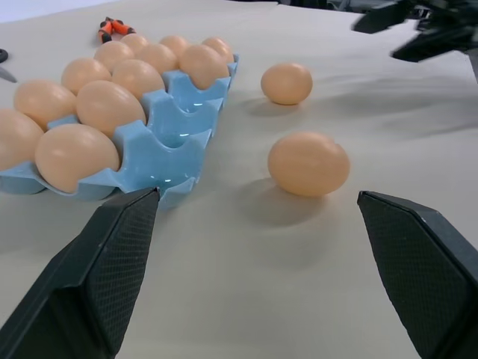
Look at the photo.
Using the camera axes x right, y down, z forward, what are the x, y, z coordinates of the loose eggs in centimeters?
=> [4.0, -1.0, 17.2]
